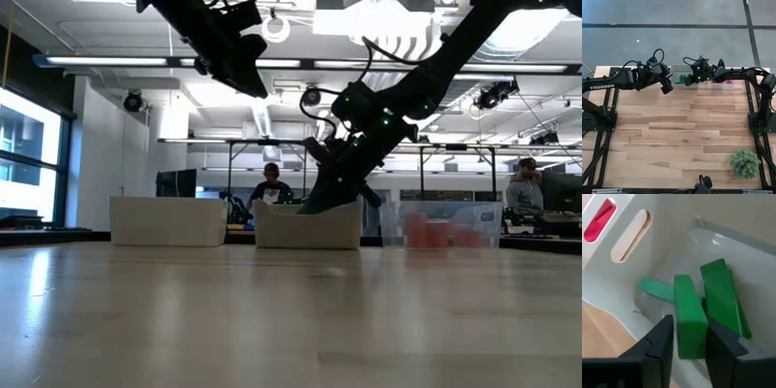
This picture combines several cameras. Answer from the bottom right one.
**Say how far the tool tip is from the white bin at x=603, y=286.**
9.9 centimetres

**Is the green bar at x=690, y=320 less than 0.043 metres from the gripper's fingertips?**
Yes

